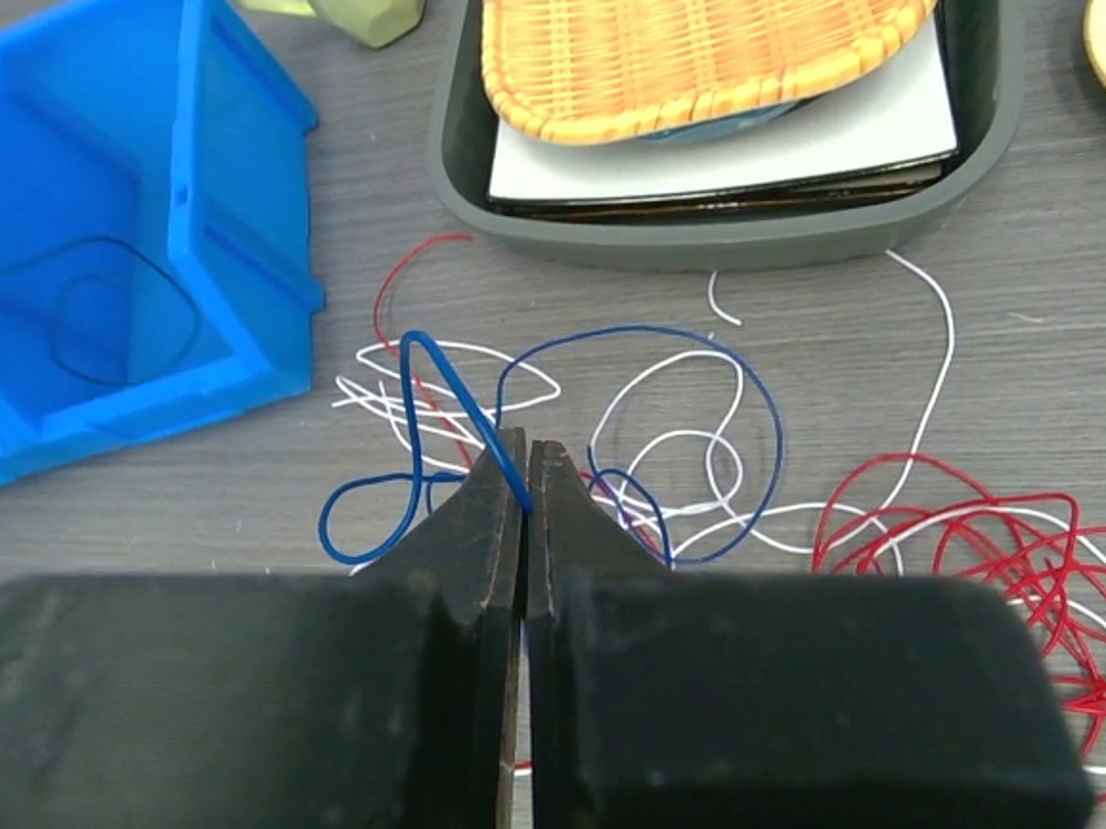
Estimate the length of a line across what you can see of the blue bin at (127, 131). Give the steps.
Actual span ≈ 24.8 cm
Opposite edges: (50, 11), (176, 431)
Span in the image = sqrt((176 - 50)^2 + (431 - 11)^2) = 438 px
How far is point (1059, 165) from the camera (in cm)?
33.0
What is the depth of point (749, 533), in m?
0.31
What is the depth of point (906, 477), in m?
0.30
